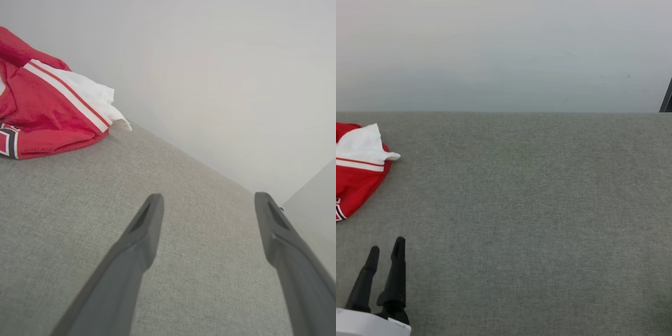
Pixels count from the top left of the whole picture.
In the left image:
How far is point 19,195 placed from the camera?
21.3 cm

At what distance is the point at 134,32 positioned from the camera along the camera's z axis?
453 millimetres

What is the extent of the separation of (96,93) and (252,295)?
0.982ft

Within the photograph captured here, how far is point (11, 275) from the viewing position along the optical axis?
0.573ft

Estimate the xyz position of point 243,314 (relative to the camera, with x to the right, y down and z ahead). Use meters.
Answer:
(0.075, 0.148, 0.221)

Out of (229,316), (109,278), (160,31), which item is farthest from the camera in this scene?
(160,31)

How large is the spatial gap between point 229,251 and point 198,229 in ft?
0.15

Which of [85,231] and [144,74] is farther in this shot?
[144,74]

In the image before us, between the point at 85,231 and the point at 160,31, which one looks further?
the point at 160,31

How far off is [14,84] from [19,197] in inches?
4.75

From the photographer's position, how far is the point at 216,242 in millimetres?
265

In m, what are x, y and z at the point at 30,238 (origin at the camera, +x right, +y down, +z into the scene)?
(-0.104, 0.054, 0.195)

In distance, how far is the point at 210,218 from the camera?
28.9cm

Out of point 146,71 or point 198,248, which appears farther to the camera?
point 146,71

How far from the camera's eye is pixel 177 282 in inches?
8.50

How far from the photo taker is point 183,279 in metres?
0.22

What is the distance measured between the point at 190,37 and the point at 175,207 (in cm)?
34.9

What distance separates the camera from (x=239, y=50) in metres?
0.44

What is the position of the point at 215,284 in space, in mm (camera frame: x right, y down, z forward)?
(48, 118, 229)

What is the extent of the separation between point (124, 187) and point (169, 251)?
0.282 feet

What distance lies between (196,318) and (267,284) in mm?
106

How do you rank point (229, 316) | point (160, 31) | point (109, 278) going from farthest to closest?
point (160, 31)
point (229, 316)
point (109, 278)

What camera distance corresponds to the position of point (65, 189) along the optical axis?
234mm
